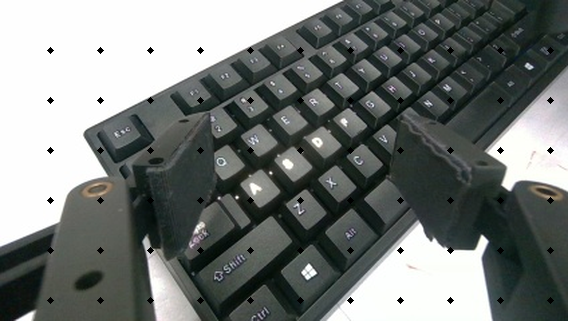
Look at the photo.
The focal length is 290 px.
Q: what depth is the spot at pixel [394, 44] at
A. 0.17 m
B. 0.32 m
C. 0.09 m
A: A.
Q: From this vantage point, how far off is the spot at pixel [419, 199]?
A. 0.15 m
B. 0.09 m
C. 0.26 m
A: B.
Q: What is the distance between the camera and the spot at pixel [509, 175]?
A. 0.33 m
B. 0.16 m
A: B.
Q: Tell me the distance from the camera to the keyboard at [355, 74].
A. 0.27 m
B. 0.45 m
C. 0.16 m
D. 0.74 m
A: C.
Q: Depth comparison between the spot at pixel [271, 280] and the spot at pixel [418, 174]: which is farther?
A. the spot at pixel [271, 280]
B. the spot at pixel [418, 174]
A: A.
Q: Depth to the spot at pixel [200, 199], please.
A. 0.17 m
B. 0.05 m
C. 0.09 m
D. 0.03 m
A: C.
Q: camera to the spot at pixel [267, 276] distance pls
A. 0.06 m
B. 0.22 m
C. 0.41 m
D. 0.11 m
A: D.
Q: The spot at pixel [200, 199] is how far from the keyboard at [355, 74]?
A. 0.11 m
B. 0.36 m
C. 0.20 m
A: A.
